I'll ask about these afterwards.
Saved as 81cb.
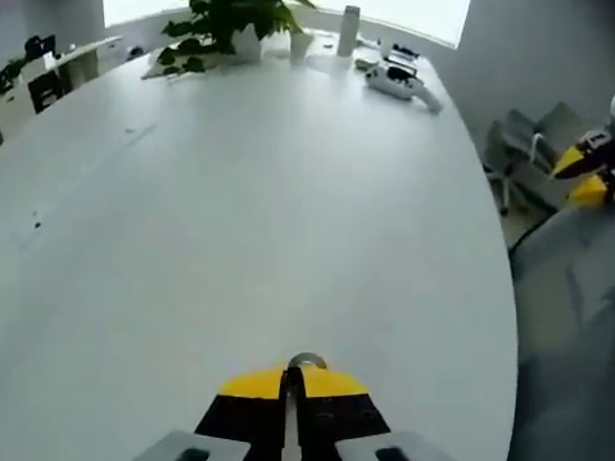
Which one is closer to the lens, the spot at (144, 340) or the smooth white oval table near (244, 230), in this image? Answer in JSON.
{"estimate": "spot at (144, 340)"}
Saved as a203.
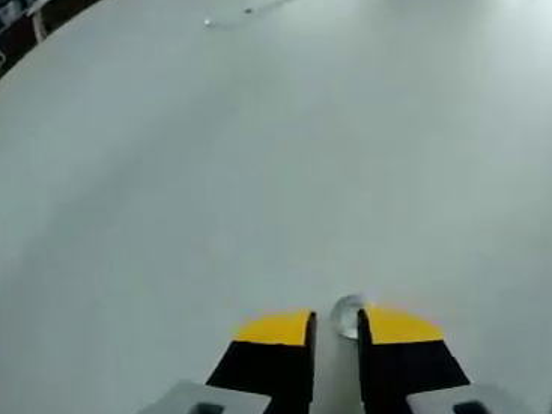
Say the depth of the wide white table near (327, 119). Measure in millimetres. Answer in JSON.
{"estimate_mm": 194}
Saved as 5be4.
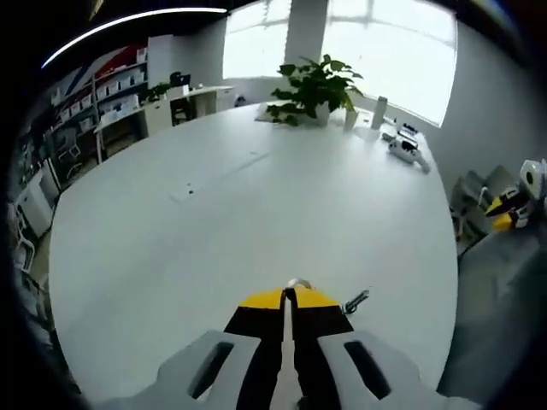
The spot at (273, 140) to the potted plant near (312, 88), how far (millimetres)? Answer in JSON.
{"estimate_mm": 341}
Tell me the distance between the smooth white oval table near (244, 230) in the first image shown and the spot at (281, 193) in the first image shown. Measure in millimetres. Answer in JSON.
{"estimate_mm": 68}
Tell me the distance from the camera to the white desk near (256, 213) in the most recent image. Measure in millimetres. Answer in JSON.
{"estimate_mm": 326}
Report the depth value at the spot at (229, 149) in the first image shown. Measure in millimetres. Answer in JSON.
{"estimate_mm": 354}
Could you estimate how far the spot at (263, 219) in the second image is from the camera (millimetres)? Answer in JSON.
{"estimate_mm": 166}
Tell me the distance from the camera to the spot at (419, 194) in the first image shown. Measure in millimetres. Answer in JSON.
{"estimate_mm": 344}
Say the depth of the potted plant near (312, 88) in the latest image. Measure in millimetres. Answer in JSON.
{"estimate_mm": 662}
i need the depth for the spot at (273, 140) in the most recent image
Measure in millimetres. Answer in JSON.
{"estimate_mm": 590}
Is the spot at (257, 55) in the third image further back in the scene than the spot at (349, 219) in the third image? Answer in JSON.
{"estimate": true}
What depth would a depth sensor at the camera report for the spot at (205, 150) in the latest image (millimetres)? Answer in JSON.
{"estimate_mm": 509}
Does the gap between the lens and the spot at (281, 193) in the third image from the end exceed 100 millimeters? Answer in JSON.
{"estimate": true}
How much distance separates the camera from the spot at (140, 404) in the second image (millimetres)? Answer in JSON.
{"estimate_mm": 126}
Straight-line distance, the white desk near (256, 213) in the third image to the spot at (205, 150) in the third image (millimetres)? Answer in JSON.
{"estimate_mm": 330}
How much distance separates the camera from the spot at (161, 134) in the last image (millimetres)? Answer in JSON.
{"estimate_mm": 648}
